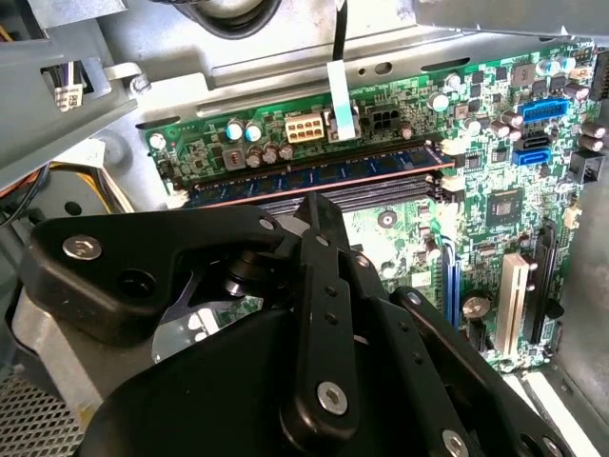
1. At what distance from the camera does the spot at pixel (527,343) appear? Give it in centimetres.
around 29.1 cm
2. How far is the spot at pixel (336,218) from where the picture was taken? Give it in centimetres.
around 14.6 cm
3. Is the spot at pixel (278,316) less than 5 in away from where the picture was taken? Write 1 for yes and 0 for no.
1
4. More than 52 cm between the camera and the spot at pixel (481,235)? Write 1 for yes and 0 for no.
0
